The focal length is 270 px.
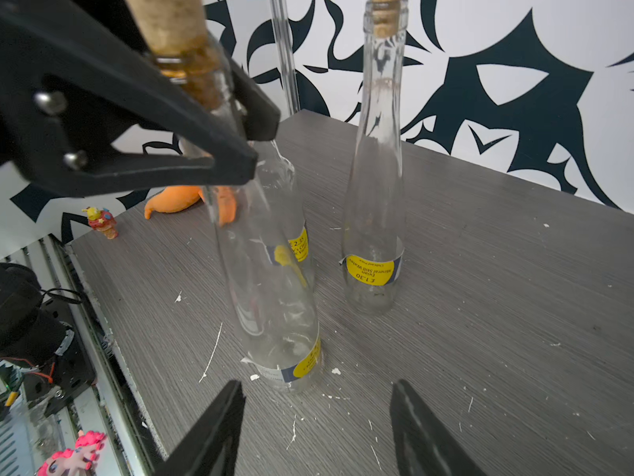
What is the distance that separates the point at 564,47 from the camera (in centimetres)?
41.4

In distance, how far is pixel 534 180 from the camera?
53.0cm

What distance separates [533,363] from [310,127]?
691 mm

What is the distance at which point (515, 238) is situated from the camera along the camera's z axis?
42.3 centimetres

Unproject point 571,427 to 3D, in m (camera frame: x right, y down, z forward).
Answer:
(0.258, 0.178, 0.263)

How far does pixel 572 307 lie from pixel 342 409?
0.321 metres

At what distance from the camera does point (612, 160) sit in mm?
439

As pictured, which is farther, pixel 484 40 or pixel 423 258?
pixel 484 40

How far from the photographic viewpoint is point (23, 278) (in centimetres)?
33.5

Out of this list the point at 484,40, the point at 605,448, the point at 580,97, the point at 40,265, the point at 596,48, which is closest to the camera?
the point at 605,448

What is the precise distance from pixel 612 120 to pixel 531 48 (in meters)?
0.166

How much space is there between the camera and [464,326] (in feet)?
1.120

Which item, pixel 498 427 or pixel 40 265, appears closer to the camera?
pixel 498 427

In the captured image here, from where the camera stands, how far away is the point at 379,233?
257 mm

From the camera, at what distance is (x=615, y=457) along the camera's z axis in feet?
0.802

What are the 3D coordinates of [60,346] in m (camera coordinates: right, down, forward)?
(-0.360, 0.142, 0.379)

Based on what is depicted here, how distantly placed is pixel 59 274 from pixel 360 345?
0.560 meters

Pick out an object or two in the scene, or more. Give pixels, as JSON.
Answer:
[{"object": "clear glass bottle", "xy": [268, 288]}]
